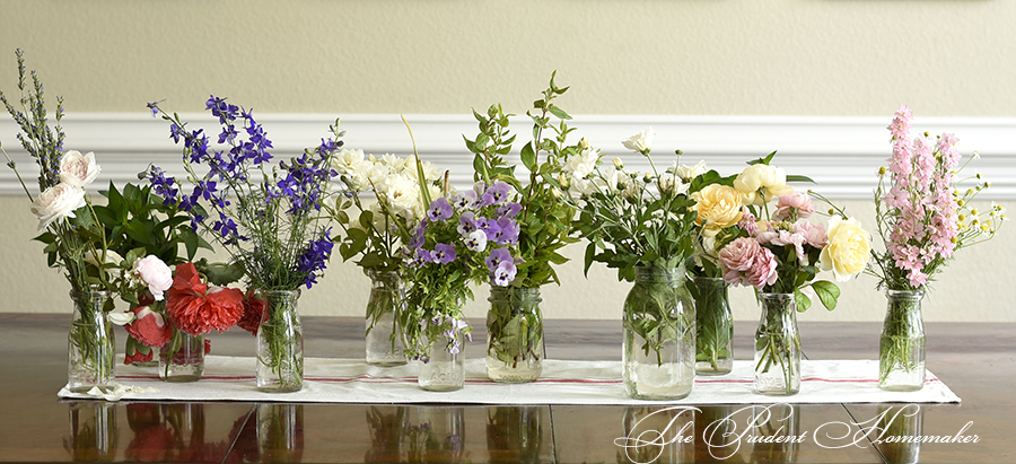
- the glass mason jar at x=659, y=335 physical width: 0.09 metres
- width (the yellow rose at x=846, y=248): 0.08 metres
- the flower arrangement at x=532, y=218 span across: 0.14 metres
- straight-line distance the yellow rose at x=846, y=248 to the glass mason jar at x=659, y=335: 0.26 metres
- the white table runner camera range: 1.81 metres
- the white table runner end-to-end length: 1.23 metres
- real-world larger the glass mason jar at x=659, y=335/the flower arrangement at x=532, y=218: the flower arrangement
